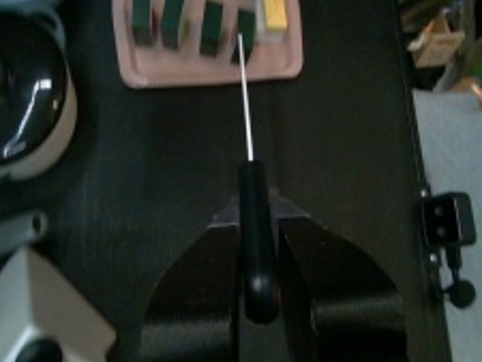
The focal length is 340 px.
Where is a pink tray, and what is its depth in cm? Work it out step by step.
Pixel: (189, 71)
Endpoints: (112, 10), (298, 10)
Apparent size = 298 − 112 = 186 px
Actual size ≈ 22.9 cm
Distance from the camera = focal length × actual size ÷ apparent size = 340 × 22.9 ÷ 186 = 41.9 cm
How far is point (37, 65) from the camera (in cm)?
28.3
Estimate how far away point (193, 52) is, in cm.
40.2
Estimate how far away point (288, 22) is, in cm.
43.4
